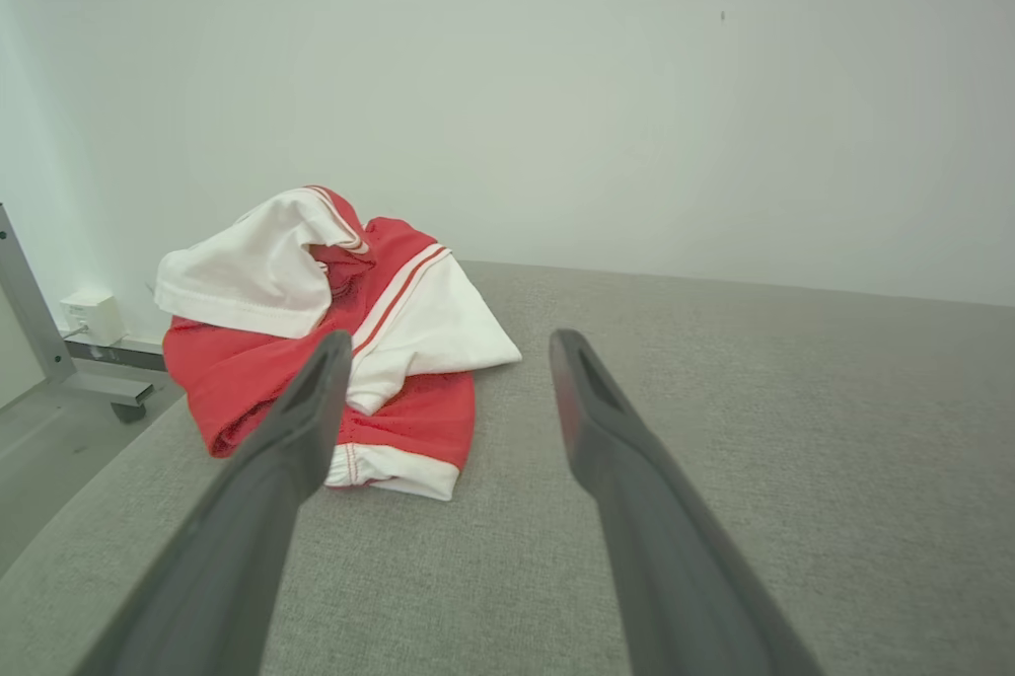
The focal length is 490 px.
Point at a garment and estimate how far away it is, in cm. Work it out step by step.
Position in the image: (302, 274)
Opposite edges: (158, 274), (474, 408)
Span in the image = √((474 - 158)² + (408 - 274)²) = 343 px
Physical span ≈ 21.4 cm
Distance = focal length × physical span / span in the image = 490 × 21.4 / 343 = 30.6 cm
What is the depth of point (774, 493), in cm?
24.2
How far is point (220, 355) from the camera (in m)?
0.284
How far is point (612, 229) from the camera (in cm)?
64.3
